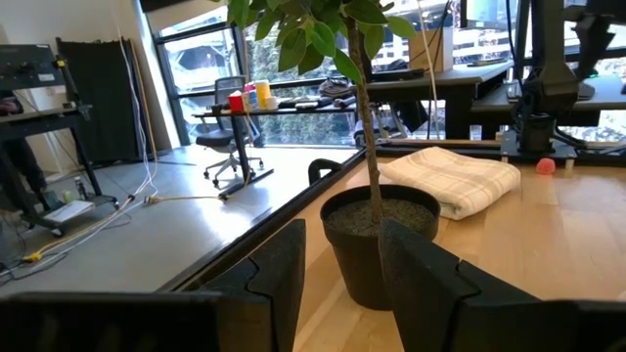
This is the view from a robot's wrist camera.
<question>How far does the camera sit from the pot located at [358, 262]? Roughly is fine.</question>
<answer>12 inches</answer>
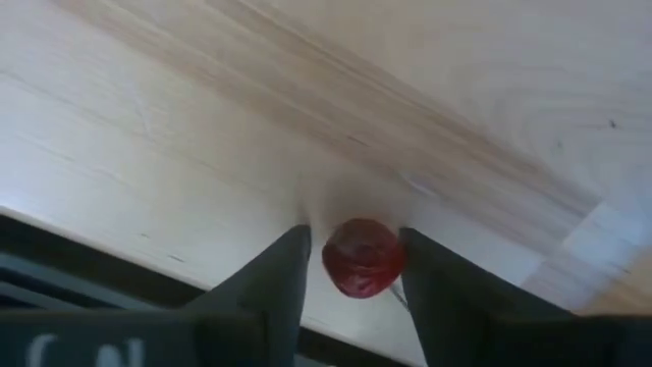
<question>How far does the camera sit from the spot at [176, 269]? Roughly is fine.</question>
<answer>4 inches</answer>
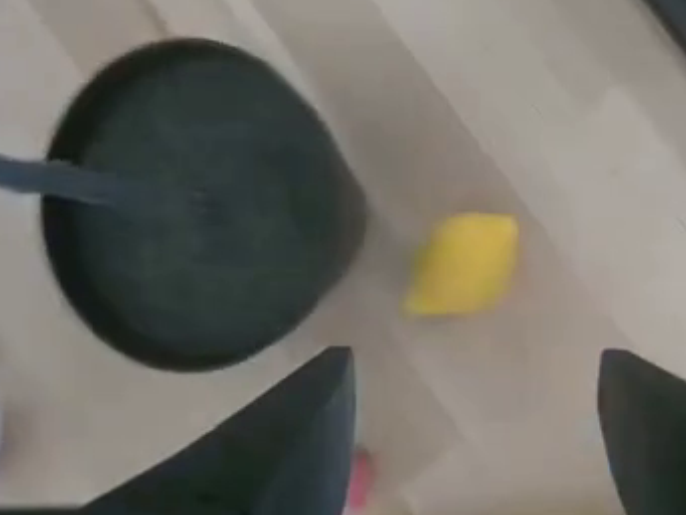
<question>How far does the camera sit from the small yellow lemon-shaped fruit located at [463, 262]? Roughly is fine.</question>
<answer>11 inches</answer>
